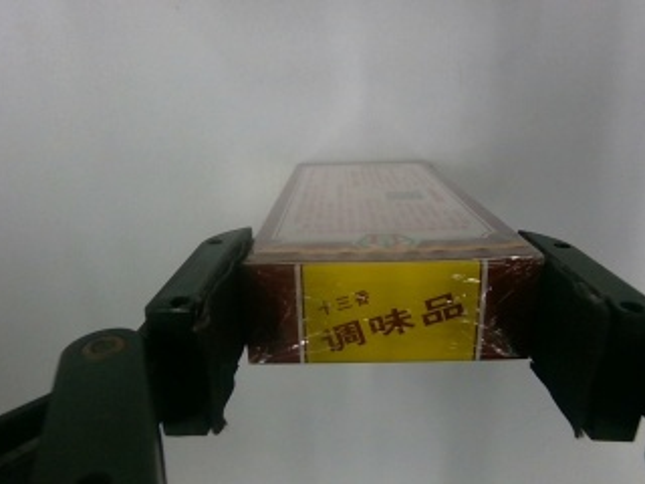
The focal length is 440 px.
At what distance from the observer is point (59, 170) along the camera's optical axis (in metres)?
0.203

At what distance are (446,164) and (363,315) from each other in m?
0.133

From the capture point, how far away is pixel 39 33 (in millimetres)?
185

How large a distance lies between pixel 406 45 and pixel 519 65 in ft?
0.158

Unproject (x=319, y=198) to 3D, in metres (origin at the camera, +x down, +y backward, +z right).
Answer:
(-0.013, -0.129, -0.001)

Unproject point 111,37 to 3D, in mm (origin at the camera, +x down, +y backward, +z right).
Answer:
(-85, -185, -88)

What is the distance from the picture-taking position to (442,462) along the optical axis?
9.58 inches

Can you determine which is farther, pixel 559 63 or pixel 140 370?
pixel 559 63

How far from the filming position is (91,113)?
0.195m

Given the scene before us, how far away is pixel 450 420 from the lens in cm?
23.4

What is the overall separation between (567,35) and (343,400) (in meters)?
0.200

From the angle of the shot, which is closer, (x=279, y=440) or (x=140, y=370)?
(x=140, y=370)

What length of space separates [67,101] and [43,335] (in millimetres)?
119

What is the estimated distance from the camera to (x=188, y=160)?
19.9 centimetres

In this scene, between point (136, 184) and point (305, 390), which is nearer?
point (136, 184)

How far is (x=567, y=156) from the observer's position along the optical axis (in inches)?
7.46

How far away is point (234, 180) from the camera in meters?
0.200

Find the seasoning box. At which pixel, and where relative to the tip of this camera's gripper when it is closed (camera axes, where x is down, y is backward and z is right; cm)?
(385, 267), offset (-0.2, 3.6, -0.2)
